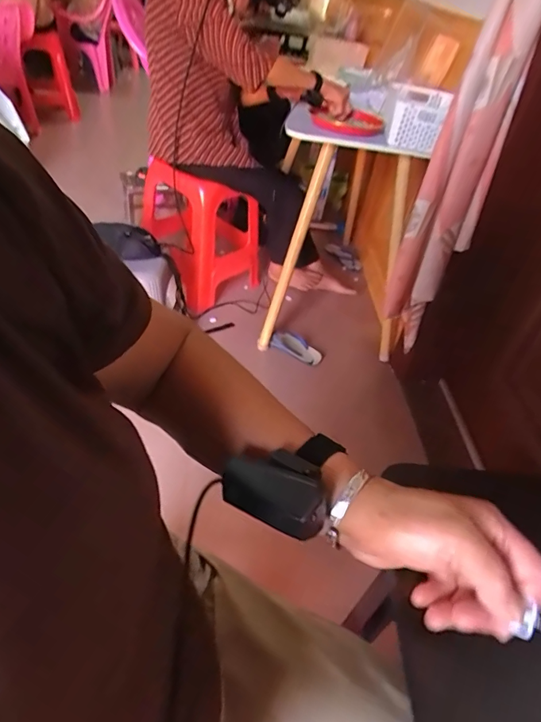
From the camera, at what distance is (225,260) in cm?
184.4

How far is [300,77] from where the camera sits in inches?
47.79

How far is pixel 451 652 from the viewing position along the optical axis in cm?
30.9

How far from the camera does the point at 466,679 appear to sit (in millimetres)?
299

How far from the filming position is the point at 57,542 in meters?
0.185

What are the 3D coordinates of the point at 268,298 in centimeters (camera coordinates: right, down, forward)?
(-0.8, -25.0, 178.3)

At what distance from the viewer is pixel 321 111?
1.325m

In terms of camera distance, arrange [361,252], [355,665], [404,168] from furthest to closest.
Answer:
1. [361,252]
2. [404,168]
3. [355,665]

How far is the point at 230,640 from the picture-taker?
41.4cm

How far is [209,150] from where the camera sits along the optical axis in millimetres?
1396

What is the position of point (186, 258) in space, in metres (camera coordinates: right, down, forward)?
(-0.299, -0.365, 1.607)

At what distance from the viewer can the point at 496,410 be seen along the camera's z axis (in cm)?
159.9

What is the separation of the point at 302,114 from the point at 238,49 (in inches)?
9.61

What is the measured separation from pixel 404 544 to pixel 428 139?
4.037ft

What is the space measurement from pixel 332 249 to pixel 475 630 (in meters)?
2.218

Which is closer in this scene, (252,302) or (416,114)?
(416,114)

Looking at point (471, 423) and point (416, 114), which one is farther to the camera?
point (471, 423)

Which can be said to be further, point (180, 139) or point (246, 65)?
point (180, 139)

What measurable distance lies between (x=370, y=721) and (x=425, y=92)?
4.876 feet

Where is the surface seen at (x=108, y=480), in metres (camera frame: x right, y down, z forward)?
(-0.078, 0.057, 0.215)

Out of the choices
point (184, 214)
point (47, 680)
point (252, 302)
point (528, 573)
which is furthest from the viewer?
point (252, 302)

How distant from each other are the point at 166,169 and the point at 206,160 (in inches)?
12.35

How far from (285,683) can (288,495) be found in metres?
0.257
